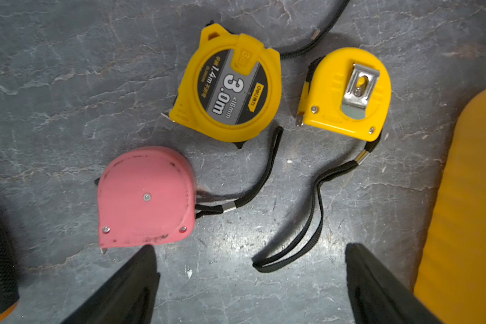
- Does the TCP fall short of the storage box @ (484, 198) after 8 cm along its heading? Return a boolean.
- false
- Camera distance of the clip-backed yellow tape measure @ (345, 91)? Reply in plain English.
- The camera is 14.7 cm from the clip-backed yellow tape measure @ (345, 91).
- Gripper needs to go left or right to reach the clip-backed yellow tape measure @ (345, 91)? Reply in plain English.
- Looks like right.
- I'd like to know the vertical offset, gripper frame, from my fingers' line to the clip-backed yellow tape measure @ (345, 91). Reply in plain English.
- Target offset 4.3 cm up.
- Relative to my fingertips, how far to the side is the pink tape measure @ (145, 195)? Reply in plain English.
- Close to 6.4 cm left.
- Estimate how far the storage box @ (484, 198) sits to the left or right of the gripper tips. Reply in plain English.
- Maybe 15.8 cm right.
